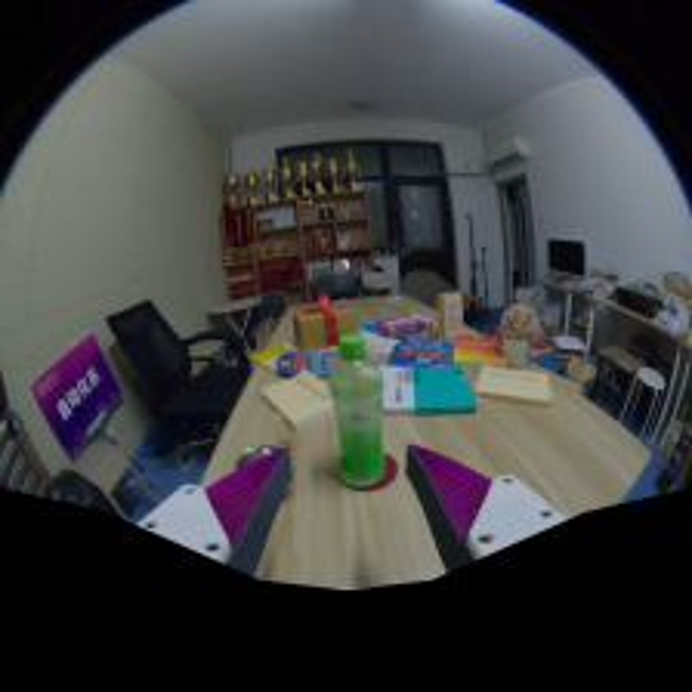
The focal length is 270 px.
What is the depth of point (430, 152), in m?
2.882
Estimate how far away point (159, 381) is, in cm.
113.4
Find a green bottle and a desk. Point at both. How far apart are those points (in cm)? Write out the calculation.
Green bottle: pixel (359, 412), depth: about 29.0 cm
Desk: pixel (542, 449), depth: about 32.8 cm
Difference across the image: about 32.0 cm
Depth difference = 32.8 - 29.0 = 3.8 cm
Distance = sqrt(difference across the image^2 + depth difference^2) = sqrt(32.0^2 + 3.8^2) = 32.2 cm
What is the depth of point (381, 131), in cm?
272.4
